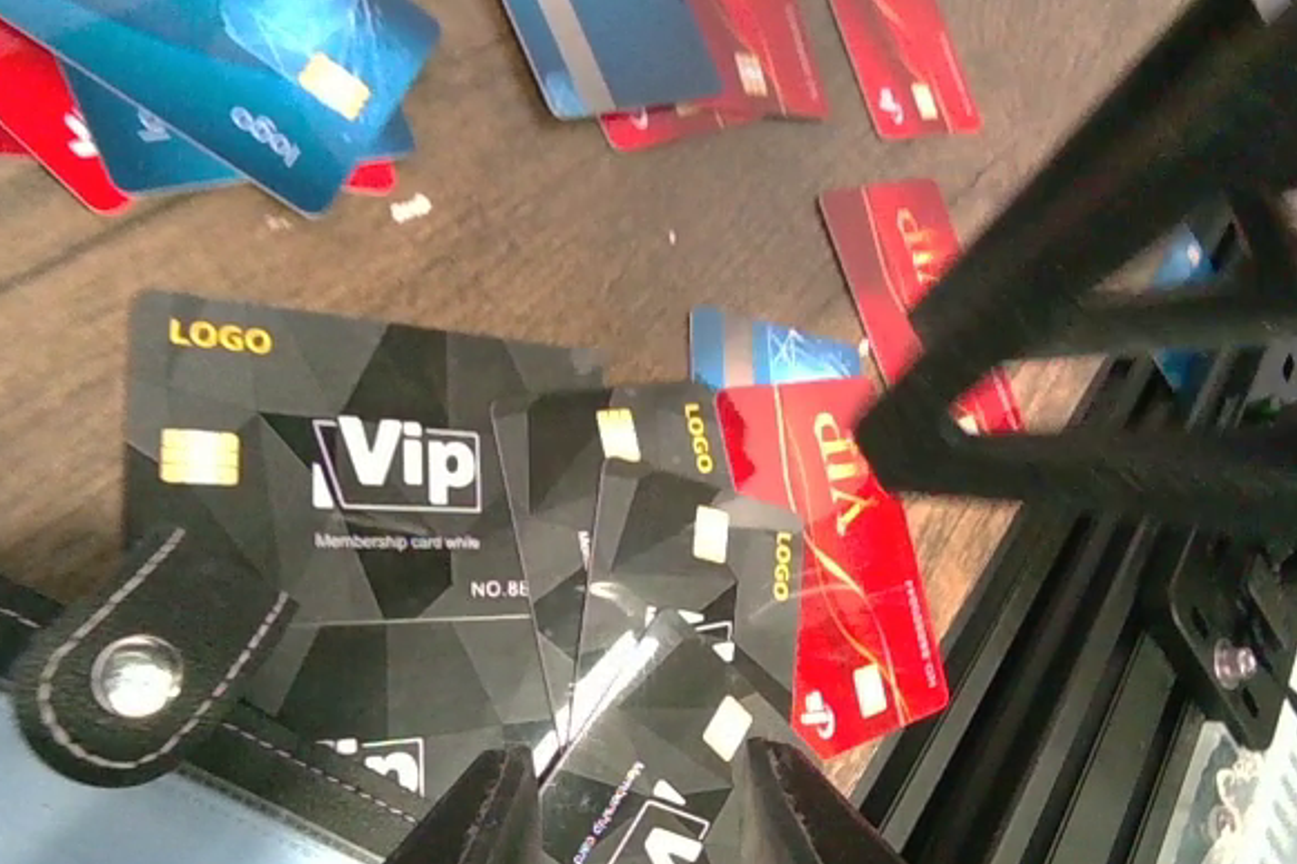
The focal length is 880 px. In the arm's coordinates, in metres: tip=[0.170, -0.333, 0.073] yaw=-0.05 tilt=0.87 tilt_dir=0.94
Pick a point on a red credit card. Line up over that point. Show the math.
Red credit card: at (867, 650)
Spot straight below the gripper: (432, 769)
Error right in the picture ≈ 0.105 m
Error up in the picture ≈ 0.023 m
Picture right, in the arm's axes = (cos(yaw), sin(yaw)) = (cos(-0.05), sin(-0.05)) = (0.999, -0.050)
Picture up, in the arm's axes = (-sin(yaw), cos(yaw)) = (0.050, 0.999)
Move = error right × picture right + error up × picture up = 0.105 × (0.999, -0.050) + 0.023 × (0.050, 0.999) = (0.106, 0.018) m
Target = tip + move = (0.170, -0.333) + (0.106, 0.018) = (0.276, -0.315) m
Length of the move = √(0.106² + 0.018²) = 0.108 m
Lined up before moving (within 0.02 m)? 0.108 ≥ 0.02, so no
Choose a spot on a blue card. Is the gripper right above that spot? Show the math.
Blue card: at (599, 10)
Spot straight below the gripper: (432, 769)
Error right in the picture ≈ 0.027 m
Error up in the picture ≈ 0.164 m
Picture right, in the arm's axes = (cos(yaw), sin(yaw)) = (cos(-0.05), sin(-0.05)) = (0.999, -0.050)
Picture up, in the arm's axes = (-sin(yaw), cos(yaw)) = (0.050, 0.999)
Move = error right × picture right + error up × picture up = 0.027 × (0.999, -0.050) + 0.164 × (0.050, 0.999) = (0.035, 0.162) m
Target = tip + move = (0.170, -0.333) + (0.035, 0.162) = (0.205, -0.171) m
Length of the move = √(0.035² + 0.162²) = 0.166 m
Lined up (within 0.02 m)? 0.166 ≥ 0.02, so no
